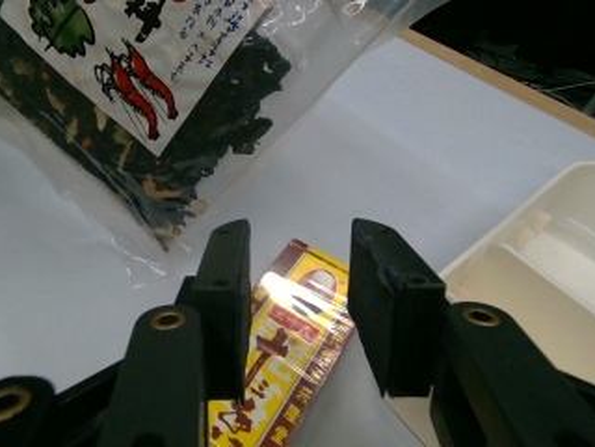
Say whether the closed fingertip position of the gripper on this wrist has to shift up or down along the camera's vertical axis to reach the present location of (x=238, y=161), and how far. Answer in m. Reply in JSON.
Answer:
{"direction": "up", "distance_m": 0.036}

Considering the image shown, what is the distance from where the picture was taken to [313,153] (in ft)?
1.12

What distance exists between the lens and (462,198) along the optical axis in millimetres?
327

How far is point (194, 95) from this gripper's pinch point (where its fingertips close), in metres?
0.10

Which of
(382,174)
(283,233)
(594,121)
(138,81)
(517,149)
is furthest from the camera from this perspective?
(594,121)

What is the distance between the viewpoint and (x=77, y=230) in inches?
10.37

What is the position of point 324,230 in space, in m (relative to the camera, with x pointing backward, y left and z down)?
(-0.290, -0.019, 0.005)

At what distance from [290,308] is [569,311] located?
0.14 meters

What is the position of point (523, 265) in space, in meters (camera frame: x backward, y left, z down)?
(-0.207, -0.111, 0.021)

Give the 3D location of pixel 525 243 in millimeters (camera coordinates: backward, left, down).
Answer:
(-295, -159, 14)

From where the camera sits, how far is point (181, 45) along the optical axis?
6.68 inches

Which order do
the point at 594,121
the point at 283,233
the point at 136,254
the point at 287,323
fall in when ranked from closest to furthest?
the point at 287,323 → the point at 136,254 → the point at 283,233 → the point at 594,121

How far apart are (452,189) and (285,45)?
0.710 ft

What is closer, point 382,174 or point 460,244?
point 460,244

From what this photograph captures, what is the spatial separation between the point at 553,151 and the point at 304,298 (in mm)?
295

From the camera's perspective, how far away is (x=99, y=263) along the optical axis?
0.25 metres

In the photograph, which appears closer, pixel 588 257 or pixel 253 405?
pixel 253 405

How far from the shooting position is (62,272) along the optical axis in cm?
24.1

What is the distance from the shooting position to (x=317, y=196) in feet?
1.02

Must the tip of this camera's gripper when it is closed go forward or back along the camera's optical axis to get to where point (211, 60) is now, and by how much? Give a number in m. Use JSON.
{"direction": "forward", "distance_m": 0.057}

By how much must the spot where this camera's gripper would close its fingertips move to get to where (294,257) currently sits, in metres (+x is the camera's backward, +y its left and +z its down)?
(-0.129, 0.002, 0.014)

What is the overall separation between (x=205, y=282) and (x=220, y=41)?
127 mm

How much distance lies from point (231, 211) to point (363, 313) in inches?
8.23

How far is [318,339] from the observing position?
0.689ft

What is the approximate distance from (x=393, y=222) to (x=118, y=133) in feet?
0.65

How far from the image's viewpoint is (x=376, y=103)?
40.0 cm
